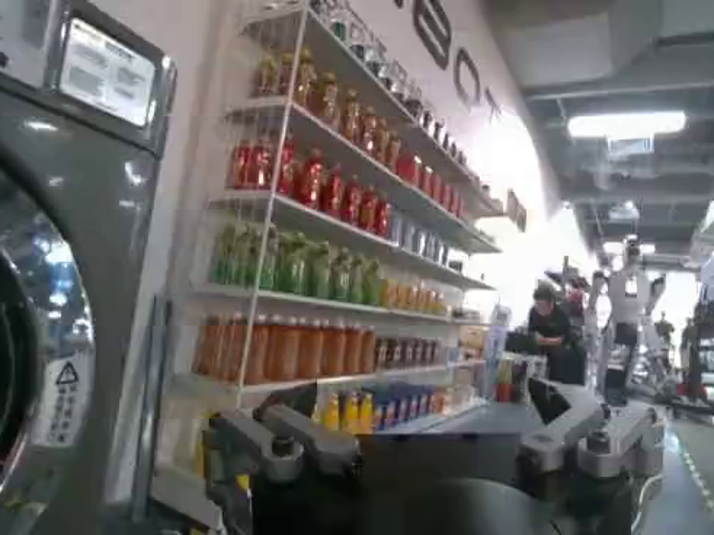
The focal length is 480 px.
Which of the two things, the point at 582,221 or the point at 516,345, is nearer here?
the point at 516,345

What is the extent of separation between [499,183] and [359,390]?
10.244 ft

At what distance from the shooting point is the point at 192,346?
1674mm

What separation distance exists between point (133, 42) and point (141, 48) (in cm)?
1.2

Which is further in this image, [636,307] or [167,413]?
[636,307]

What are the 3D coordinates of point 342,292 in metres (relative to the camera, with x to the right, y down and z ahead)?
(-0.056, 0.108, 2.042)

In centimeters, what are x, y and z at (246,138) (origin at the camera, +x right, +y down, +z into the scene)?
(-38.7, -45.5, 175.9)

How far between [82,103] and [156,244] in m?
1.03

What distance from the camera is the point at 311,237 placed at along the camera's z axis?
2.04 meters

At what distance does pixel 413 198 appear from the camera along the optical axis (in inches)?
99.87

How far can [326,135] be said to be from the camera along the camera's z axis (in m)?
1.80

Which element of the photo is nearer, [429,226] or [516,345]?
[429,226]

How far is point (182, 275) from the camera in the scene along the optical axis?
1629 millimetres

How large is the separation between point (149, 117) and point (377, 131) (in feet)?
5.22

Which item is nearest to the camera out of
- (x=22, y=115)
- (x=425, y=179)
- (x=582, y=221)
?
(x=22, y=115)

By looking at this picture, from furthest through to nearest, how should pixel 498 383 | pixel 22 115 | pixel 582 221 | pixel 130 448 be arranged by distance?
pixel 582 221
pixel 498 383
pixel 130 448
pixel 22 115

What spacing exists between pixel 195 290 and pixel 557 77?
189.05 inches

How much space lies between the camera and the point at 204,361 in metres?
1.66

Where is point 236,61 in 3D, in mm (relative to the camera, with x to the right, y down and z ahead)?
(-413, -710, 1721)

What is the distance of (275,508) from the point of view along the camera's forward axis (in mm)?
130

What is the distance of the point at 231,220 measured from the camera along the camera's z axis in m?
1.71

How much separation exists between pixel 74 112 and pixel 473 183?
2.99 metres

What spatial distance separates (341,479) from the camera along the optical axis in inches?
5.39
